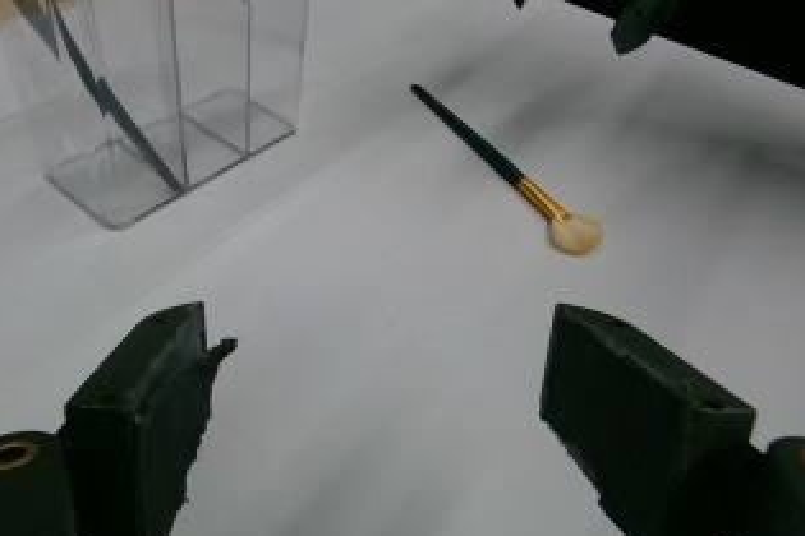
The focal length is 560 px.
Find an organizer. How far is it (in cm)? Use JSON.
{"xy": [159, 80], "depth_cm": 22.1}
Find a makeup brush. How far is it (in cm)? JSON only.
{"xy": [576, 233], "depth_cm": 27.9}
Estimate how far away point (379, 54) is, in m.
0.389
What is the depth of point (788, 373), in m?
0.249
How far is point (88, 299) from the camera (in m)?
0.227
